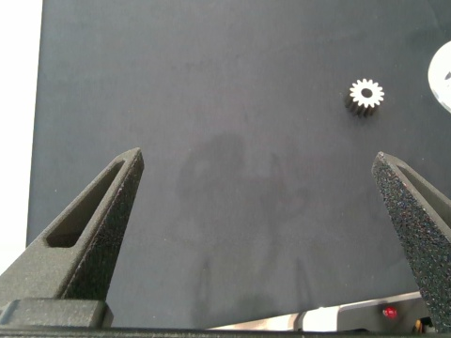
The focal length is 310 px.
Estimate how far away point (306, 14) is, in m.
0.471
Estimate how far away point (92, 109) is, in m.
0.430
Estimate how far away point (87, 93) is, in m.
0.439
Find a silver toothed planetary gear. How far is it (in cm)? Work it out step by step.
Position in the image: (365, 97)
Endpoints: (353, 113), (374, 83)
Span in the image = √((374 − 353)² + (113 − 83)²) = 37 px
Physical span ≈ 4.6 cm
Depth = focal length × physical span ÷ span in the image = 310 × 4.6 ÷ 37 = 38.5 cm
